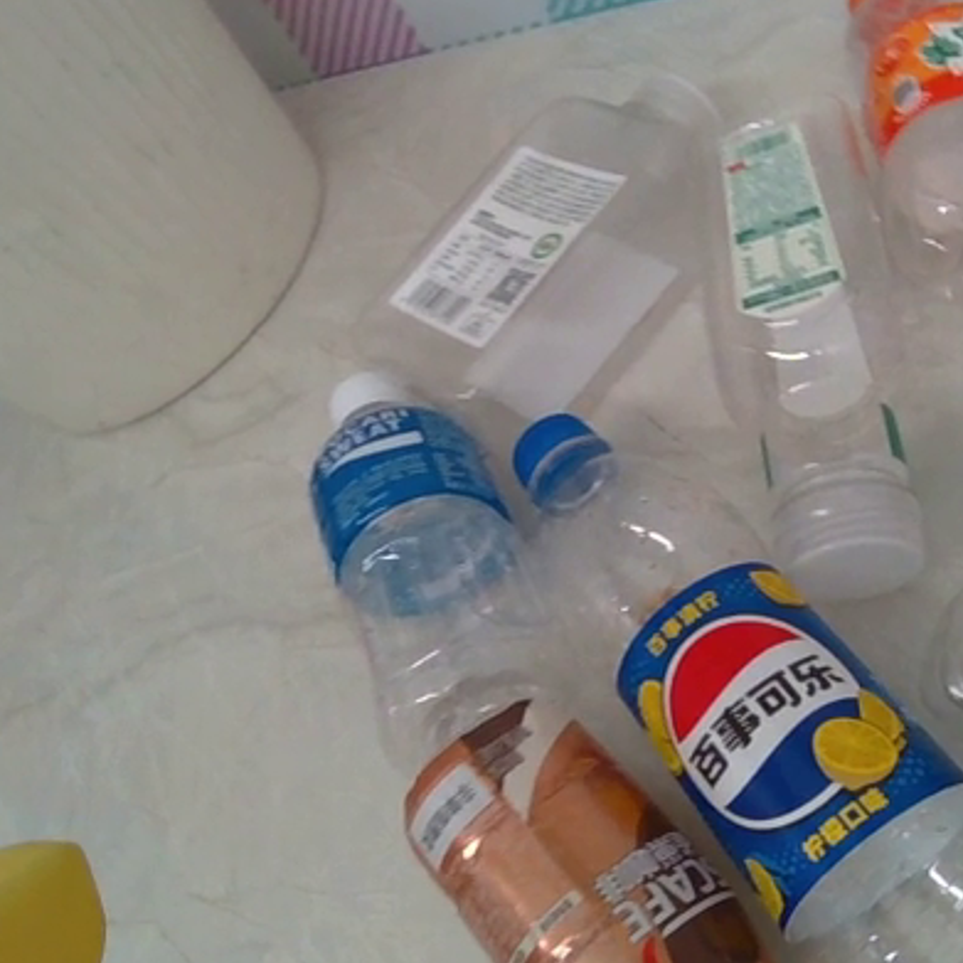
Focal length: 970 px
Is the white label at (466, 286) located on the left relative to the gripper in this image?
yes
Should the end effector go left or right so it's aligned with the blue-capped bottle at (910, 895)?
right
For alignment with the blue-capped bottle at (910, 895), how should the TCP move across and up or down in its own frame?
right by 6.9 centimetres and down by 8.3 centimetres
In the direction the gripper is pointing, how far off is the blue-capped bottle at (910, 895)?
7.6 centimetres
